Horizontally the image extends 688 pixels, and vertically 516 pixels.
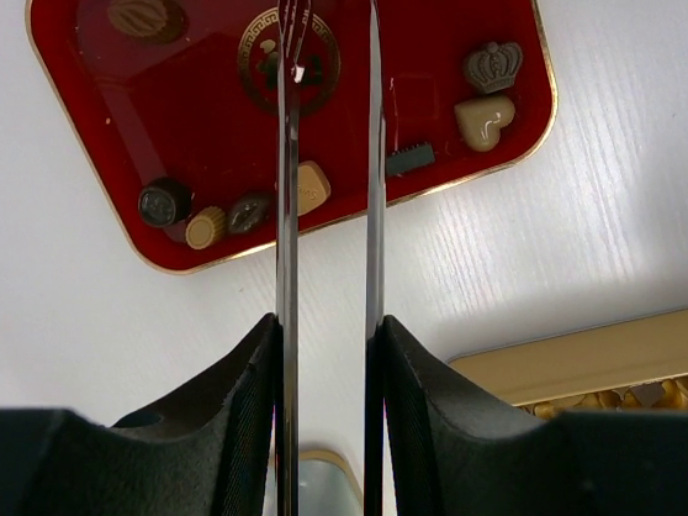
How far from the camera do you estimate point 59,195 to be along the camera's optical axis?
294 mm

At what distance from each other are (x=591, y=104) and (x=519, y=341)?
135mm

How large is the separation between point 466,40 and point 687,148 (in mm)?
124

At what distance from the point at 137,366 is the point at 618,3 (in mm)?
346

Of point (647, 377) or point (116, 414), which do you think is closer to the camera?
point (647, 377)

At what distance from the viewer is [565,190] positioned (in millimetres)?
257

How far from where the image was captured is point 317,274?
11.39 inches

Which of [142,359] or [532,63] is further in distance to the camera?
[142,359]

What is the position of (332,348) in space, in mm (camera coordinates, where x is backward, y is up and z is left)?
(-304, -57, 7)

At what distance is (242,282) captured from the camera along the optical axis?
0.297 meters

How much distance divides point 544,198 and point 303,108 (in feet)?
0.450

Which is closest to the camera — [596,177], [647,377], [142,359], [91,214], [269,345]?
[269,345]

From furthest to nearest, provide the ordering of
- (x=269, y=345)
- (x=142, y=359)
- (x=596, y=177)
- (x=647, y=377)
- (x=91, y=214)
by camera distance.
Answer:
(x=142, y=359), (x=91, y=214), (x=596, y=177), (x=647, y=377), (x=269, y=345)

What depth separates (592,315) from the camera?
27.6 centimetres

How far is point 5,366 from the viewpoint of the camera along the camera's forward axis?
34.1cm

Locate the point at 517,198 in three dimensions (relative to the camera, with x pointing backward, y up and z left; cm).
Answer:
(-26.1, 3.2, -9.3)

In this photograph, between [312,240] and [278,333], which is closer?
[278,333]

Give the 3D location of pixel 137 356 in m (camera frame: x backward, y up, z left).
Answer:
(-0.324, -0.066, 0.140)

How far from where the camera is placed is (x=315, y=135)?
0.263 m

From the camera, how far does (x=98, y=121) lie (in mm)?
271

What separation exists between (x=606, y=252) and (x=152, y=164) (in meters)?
0.261

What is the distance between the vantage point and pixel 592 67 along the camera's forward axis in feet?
0.780

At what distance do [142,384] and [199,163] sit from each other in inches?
6.35
